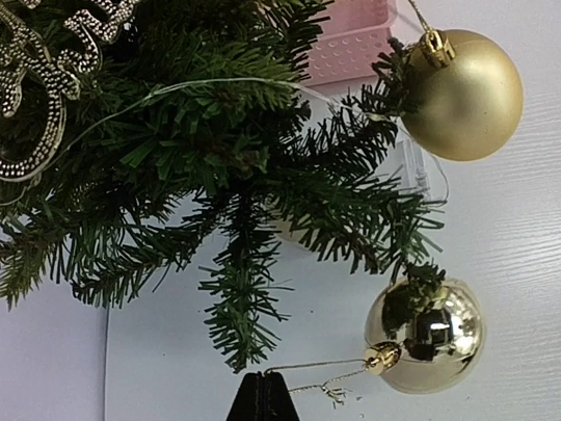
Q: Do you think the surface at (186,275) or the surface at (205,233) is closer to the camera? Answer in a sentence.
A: Of the surface at (186,275) and the surface at (205,233), the camera is closer to the surface at (205,233).
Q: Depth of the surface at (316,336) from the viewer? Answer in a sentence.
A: From the lens, the surface at (316,336) is about 335 mm away.
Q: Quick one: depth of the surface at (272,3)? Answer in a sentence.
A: Relative to the camera, the surface at (272,3) sits at a depth of 88 mm.
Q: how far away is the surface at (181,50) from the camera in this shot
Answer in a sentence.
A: From where the picture was taken, the surface at (181,50) is about 90 mm away.
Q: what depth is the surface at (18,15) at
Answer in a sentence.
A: The image puts the surface at (18,15) at a depth of 68 mm.
